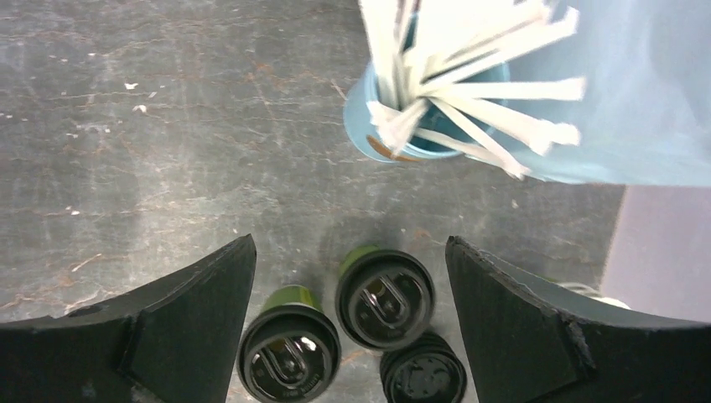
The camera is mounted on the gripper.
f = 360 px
Side offset from my fingertips to the black lid at column 422, row 375?
Right 3.1 in.
